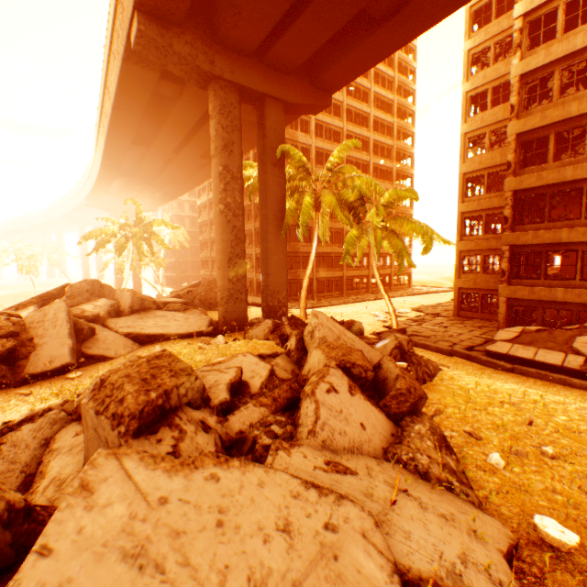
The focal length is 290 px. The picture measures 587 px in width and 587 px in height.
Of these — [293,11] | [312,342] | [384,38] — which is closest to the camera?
[312,342]

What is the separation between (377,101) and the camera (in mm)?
41406

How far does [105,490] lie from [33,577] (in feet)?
2.03

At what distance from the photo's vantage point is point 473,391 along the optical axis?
29.9ft

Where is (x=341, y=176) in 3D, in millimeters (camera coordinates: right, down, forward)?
(2912, -7072, 17750)

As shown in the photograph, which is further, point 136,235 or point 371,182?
point 136,235

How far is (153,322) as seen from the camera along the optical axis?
1568 cm

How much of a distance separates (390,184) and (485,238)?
22.6 meters

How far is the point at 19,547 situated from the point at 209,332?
12186 millimetres

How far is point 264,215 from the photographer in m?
17.7

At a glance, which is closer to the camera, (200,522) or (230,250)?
(200,522)

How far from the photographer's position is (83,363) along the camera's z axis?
461 inches

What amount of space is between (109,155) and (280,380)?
107ft

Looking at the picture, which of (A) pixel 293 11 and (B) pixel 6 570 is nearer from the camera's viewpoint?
(B) pixel 6 570

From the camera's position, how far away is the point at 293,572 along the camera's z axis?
2.23m

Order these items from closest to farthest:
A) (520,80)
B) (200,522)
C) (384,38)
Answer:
(200,522) → (384,38) → (520,80)

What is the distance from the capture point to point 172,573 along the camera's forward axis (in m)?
2.00

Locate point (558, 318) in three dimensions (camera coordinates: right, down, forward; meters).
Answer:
(20.31, 1.94, 22.53)

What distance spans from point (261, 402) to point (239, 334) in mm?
11045

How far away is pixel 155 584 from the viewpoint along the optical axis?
1.91 metres

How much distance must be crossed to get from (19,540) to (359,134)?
42.9m

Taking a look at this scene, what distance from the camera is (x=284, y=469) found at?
3744 millimetres

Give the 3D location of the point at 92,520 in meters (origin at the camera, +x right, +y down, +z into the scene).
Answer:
(-1.47, 1.66, 2.14)
